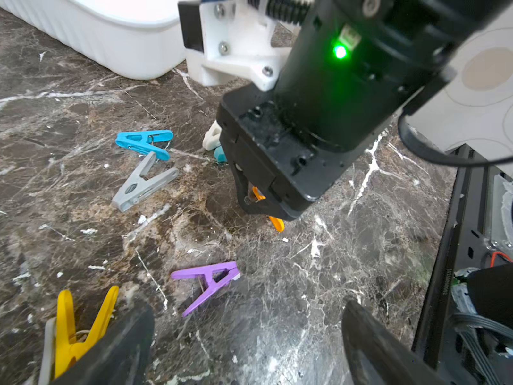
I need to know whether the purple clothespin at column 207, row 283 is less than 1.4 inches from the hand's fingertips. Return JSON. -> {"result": false}
